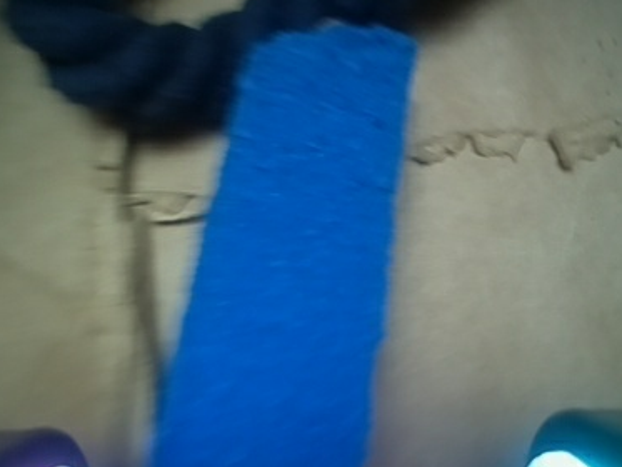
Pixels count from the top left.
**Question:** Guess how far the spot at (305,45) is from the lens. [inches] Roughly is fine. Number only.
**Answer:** 3

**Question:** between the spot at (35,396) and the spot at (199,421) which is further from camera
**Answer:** spot at (35,396)

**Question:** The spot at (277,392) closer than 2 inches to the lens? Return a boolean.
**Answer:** false

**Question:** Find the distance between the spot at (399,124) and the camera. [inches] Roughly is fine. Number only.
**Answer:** 3

